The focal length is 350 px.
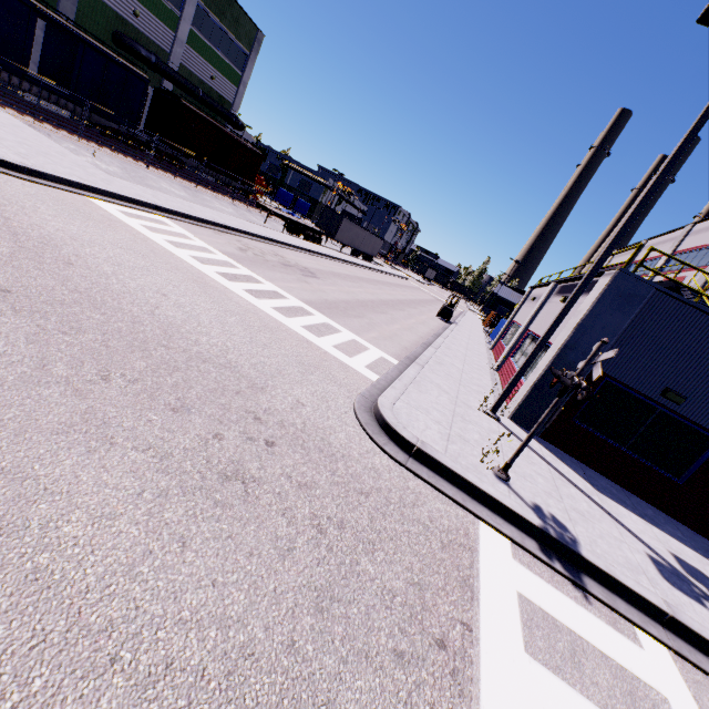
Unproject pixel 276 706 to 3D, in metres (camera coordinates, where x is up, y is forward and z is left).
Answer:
(-2.32, 2.33, 0.51)

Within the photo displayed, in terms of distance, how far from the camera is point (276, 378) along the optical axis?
638 centimetres

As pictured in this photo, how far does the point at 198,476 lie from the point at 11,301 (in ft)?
12.1

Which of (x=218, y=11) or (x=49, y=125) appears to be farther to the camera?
(x=218, y=11)

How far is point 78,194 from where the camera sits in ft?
34.9

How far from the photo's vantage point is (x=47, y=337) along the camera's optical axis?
4426mm

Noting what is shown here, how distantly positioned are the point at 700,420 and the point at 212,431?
11.8 metres

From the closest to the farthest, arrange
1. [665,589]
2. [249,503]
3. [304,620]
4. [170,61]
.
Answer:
[304,620] < [249,503] < [665,589] < [170,61]

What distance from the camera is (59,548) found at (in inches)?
99.5

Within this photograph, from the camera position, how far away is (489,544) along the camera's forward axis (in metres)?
5.03

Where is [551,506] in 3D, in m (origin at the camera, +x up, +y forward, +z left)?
(-2.79, 6.50, -3.60)

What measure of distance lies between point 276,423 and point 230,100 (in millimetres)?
42885

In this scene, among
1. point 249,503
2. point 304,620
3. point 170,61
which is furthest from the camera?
point 170,61

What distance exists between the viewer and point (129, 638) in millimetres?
2279

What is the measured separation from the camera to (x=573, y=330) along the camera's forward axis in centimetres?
968

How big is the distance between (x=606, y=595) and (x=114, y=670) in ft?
20.3

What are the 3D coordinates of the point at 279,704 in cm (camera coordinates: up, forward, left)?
(-232, 235, 50)

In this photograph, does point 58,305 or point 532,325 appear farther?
point 532,325

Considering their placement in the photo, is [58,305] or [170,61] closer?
[58,305]

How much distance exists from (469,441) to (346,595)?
15.9 ft

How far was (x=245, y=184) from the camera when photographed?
37.1m

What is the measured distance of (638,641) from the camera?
15.5 feet

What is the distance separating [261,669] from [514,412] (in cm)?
964
